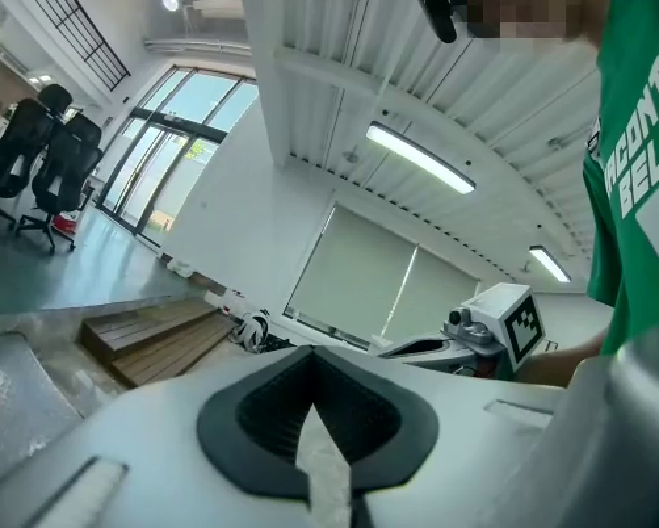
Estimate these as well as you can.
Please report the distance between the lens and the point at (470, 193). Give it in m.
2.12m.
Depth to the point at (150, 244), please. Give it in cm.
288cm.
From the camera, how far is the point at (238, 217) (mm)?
2958mm.
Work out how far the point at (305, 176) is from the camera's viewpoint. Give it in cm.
316cm.
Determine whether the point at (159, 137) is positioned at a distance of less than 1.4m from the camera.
Nope.
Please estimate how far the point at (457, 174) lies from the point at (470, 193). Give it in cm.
81cm.
